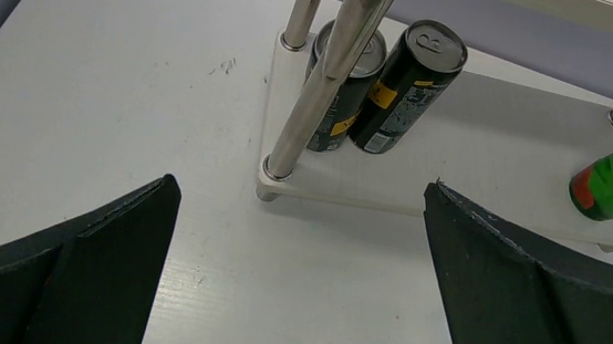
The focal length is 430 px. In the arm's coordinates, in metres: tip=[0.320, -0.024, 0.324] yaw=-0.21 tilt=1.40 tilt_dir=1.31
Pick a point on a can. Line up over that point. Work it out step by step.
Can: pixel (427, 58)
Spot straight below the gripper: (214, 311)
Offset right in the image ≈ 0.123 m
Offset up in the image ≈ 0.166 m
Image right, in the arm's axes = (cos(yaw), sin(yaw)) = (cos(-0.21), sin(-0.21)) = (0.978, -0.208)
Image up, in the arm's axes = (-sin(yaw), cos(yaw)) = (0.208, 0.978)
Move = offset right × image right + offset up × image up = 0.123 × (0.978, -0.208) + 0.166 × (0.208, 0.978) = (0.155, 0.137) m
Goal = tip + move = (0.320, -0.024) + (0.155, 0.137) = (0.475, 0.113) m
Distance to move = √(0.155² + 0.137²) = 0.207 m
Lined up before the move (within 0.02 m)? 0.207 ≥ 0.02, so no
